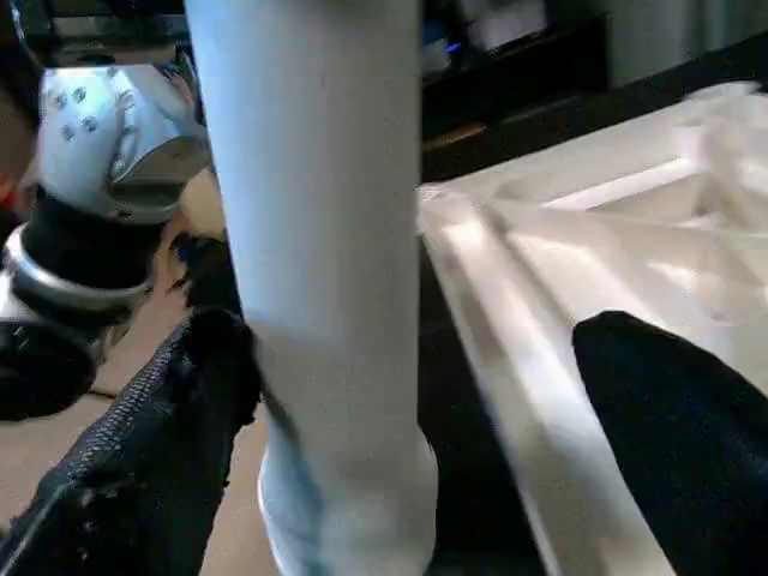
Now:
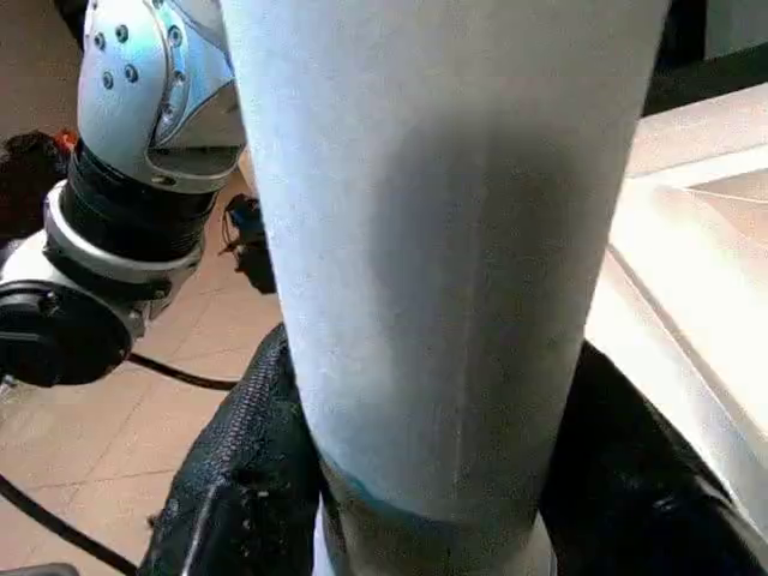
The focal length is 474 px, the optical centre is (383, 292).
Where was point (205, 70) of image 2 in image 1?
[155, 130]
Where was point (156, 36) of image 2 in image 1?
[110, 99]
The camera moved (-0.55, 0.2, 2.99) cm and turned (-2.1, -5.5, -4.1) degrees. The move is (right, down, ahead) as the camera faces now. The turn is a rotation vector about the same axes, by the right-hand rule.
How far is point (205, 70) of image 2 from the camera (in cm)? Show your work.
In image 1: (155, 130)
Lens distortion: small
Without the rotation = (155, 130) rotated by (2.1, 5.5, 4.1) degrees = (218, 103)
Parallax in y = 103 − 70 = 33 px
Pixels from centre = 103 − 292 = -189 px
Depth = (focal length × move down − pixels from centre × move ahead) ÷ parallax = (474 × 0.2 − (-189) × 2.99) ÷ 33 = (94.8 − (-565.11)) ÷ 33 = 659.91 ÷ 33 = 20.0 cm
